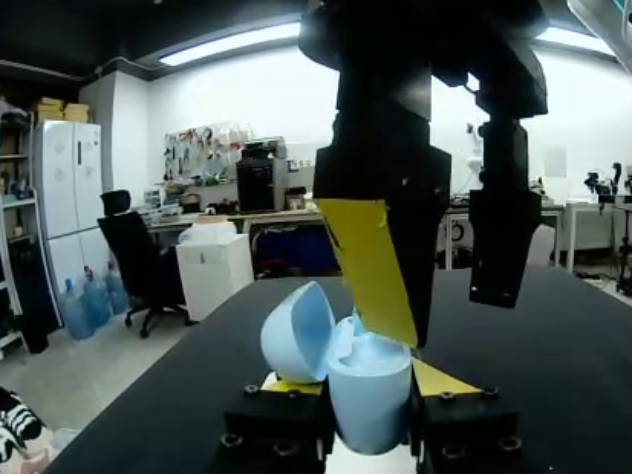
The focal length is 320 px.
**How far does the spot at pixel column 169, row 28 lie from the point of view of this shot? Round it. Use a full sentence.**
The estimated depth of the spot at pixel column 169, row 28 from the camera is 2.7 metres.

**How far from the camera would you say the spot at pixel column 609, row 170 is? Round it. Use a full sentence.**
Looking through the camera, the spot at pixel column 609, row 170 is about 2.2 metres away.

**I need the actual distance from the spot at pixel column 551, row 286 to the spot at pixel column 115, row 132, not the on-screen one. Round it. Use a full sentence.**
The distance of the spot at pixel column 551, row 286 from the spot at pixel column 115, row 132 is about 3.9 metres.

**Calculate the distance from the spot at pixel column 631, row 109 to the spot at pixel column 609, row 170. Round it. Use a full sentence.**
The straight-line distance between the spot at pixel column 631, row 109 and the spot at pixel column 609, row 170 is 1.1 metres.

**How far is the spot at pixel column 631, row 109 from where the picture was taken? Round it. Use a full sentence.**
The camera's distance to the spot at pixel column 631, row 109 comes out to 2.2 metres.

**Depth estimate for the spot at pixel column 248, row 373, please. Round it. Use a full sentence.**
The camera is separated from the spot at pixel column 248, row 373 by 0.3 metres.

